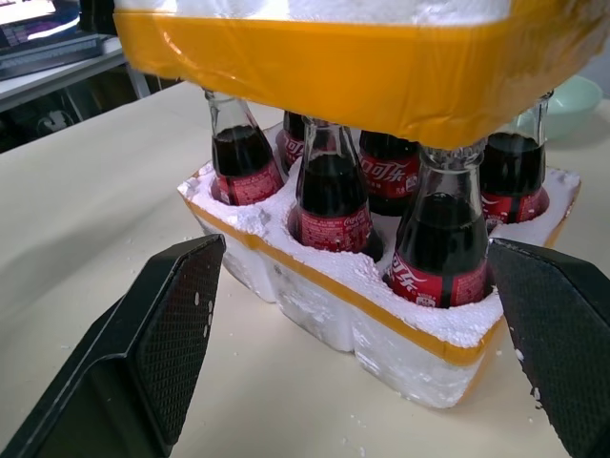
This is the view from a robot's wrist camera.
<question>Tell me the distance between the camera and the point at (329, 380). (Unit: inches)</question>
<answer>~11.0 in.</answer>
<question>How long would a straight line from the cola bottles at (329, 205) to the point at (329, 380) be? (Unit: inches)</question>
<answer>~5.3 in.</answer>
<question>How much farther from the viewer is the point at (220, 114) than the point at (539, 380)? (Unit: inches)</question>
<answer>~7.5 in.</answer>
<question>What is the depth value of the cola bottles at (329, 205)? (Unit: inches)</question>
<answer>~9.3 in.</answer>
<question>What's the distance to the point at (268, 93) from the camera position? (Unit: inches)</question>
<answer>~6.1 in.</answer>
